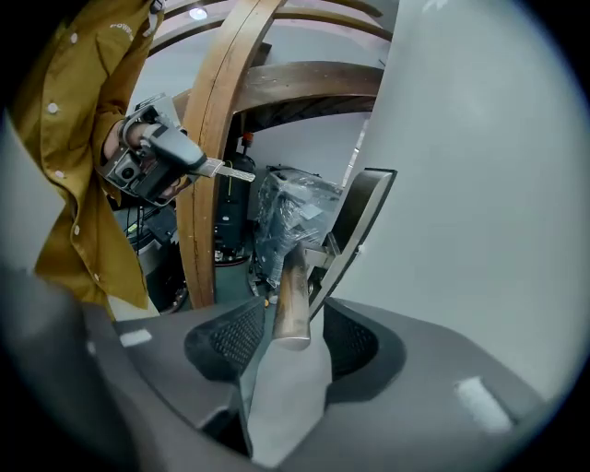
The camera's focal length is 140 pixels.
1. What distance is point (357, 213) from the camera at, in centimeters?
14.7 cm
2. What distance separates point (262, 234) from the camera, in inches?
41.0 in
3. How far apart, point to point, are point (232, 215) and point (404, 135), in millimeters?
1176 mm
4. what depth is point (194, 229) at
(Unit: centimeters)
52.8 cm
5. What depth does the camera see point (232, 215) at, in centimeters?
109.2 cm
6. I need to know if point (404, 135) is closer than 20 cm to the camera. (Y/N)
Y
